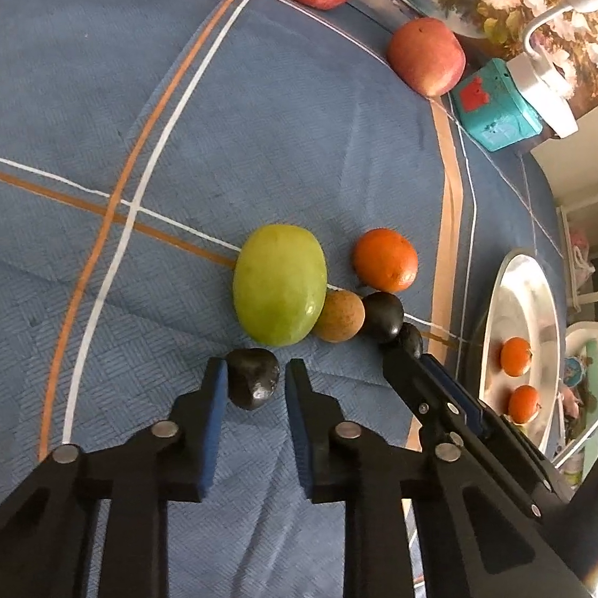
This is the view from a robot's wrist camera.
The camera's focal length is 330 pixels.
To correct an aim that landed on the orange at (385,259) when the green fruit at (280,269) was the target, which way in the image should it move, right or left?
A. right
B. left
B. left

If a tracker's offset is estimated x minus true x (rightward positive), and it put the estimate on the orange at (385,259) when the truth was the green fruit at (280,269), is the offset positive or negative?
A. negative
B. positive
B. positive

